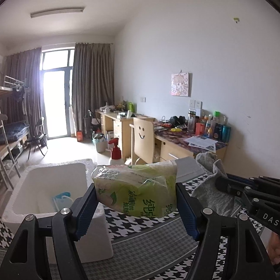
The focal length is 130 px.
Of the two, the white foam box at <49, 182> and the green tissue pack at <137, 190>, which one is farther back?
The white foam box.

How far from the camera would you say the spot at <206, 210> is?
6.9 centimetres.

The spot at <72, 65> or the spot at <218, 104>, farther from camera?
The spot at <72, 65>.

